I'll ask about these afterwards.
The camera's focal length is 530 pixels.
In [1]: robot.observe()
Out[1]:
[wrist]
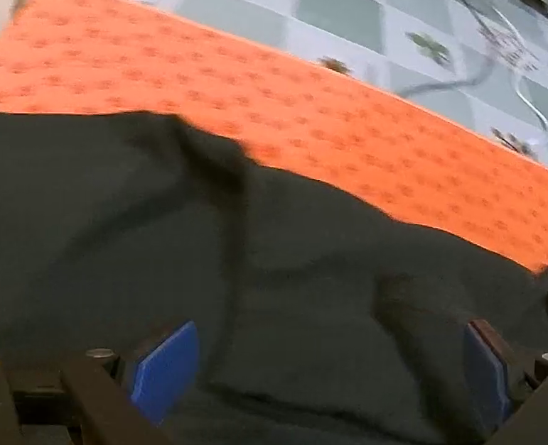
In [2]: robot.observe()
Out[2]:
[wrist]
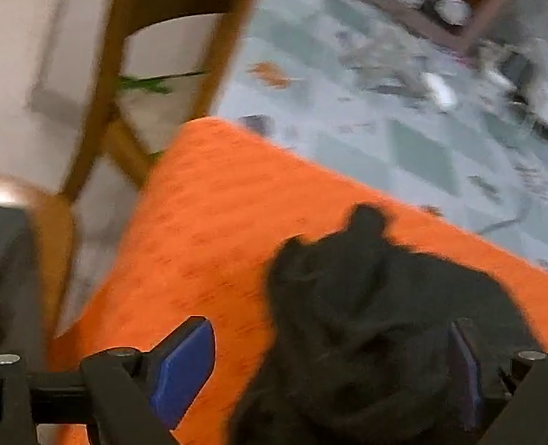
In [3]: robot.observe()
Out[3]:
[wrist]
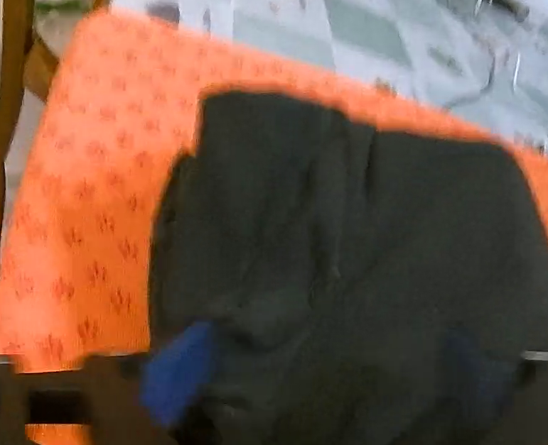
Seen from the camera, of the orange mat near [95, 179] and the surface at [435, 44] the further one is the surface at [435, 44].
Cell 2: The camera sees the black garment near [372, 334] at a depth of 239 millimeters.
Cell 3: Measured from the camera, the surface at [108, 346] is 210 millimeters away.
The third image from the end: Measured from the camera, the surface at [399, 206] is 379 millimeters away.
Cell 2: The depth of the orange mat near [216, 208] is 400 millimeters.
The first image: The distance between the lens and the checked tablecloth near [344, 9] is 508 millimeters.
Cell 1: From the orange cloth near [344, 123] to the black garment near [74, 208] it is 220 millimeters.
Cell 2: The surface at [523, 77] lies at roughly 897 millimeters from the camera.
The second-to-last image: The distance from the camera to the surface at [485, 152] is 716 millimeters.
